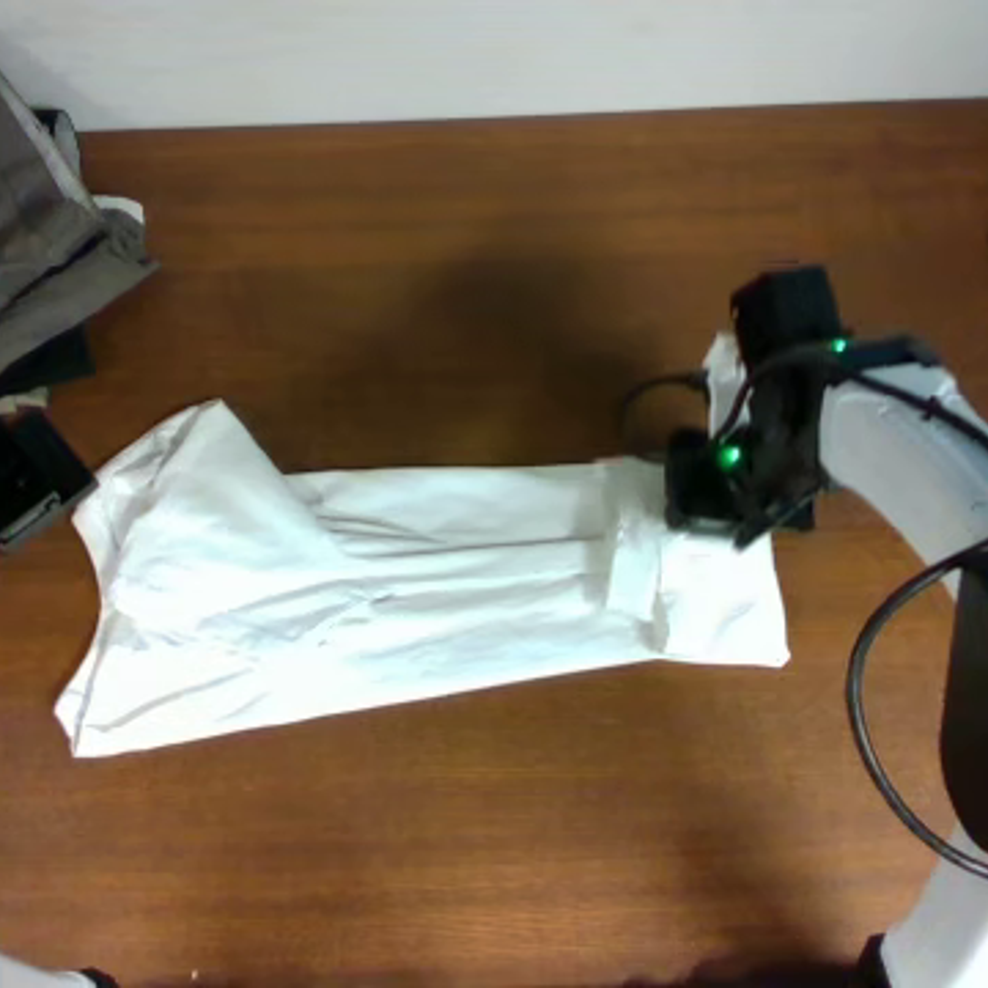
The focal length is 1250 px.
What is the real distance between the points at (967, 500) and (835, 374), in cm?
13.8
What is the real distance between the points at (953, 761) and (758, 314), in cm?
33.2
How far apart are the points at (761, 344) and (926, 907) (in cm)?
33.5
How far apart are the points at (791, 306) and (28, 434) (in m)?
0.465
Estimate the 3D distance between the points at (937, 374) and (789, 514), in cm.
20.4
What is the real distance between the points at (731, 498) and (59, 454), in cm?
42.5
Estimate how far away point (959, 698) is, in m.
0.521
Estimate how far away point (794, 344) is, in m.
0.746
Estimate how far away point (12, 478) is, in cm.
71.9
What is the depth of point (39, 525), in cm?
73.1
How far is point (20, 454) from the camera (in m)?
0.723
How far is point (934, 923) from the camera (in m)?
0.630
